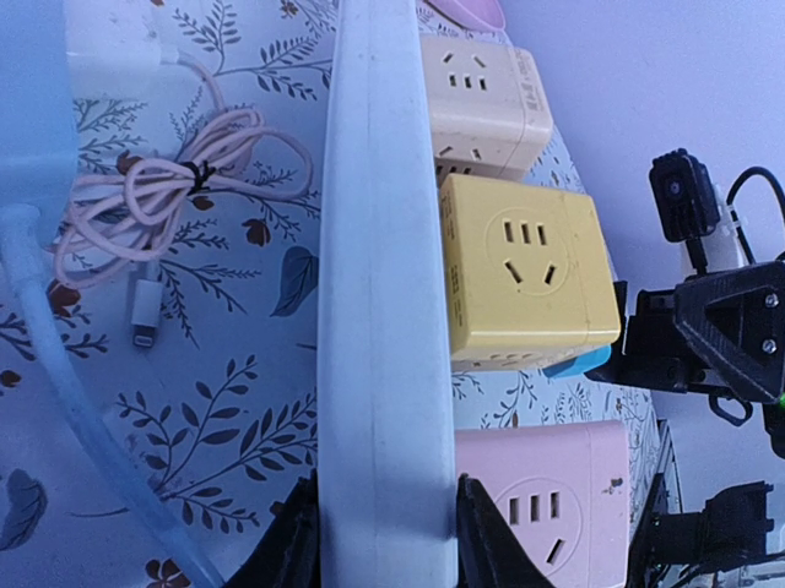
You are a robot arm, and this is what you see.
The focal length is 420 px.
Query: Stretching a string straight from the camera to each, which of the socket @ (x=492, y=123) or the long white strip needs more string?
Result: the socket
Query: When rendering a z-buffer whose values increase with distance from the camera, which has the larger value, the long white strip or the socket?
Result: the socket
